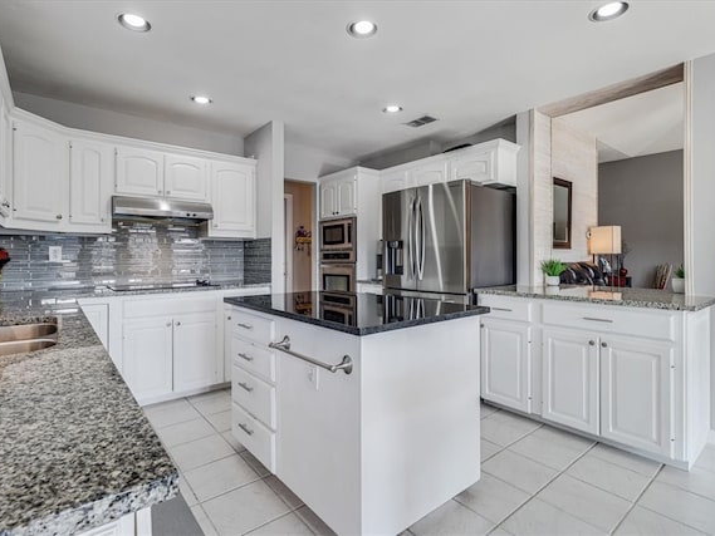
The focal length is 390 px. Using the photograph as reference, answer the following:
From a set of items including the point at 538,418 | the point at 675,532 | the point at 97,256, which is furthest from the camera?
the point at 97,256

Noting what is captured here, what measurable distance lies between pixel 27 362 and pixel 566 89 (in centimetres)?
359

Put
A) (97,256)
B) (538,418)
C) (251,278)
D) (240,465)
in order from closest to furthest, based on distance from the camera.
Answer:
(240,465) < (538,418) < (97,256) < (251,278)

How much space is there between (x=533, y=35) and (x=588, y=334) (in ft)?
5.99

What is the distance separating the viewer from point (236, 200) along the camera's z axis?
3.78m

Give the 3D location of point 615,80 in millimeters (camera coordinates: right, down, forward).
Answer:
(1874, -1366, 2889)

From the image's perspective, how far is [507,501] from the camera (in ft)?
6.15

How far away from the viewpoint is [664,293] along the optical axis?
2.73 meters

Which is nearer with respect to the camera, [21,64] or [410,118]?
[21,64]

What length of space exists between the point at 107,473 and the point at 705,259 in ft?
10.9

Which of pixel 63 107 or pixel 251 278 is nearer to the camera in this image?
pixel 63 107

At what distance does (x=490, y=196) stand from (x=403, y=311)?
205cm

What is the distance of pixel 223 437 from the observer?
2520 millimetres

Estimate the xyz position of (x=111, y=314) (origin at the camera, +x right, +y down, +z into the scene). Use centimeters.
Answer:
(-183, 34, 280)

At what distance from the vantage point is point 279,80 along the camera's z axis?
2.84 metres

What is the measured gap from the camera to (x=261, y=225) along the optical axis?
3.84 m

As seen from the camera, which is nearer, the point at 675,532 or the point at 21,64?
the point at 675,532

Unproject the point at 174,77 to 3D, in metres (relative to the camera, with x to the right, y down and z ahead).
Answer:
(-1.32, -1.37, 2.73)

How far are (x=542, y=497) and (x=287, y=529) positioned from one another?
1.22m

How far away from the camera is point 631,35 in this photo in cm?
231

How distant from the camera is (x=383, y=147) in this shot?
4.65 m

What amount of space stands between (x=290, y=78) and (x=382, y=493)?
2675 mm

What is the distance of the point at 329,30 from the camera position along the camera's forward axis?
2228 mm
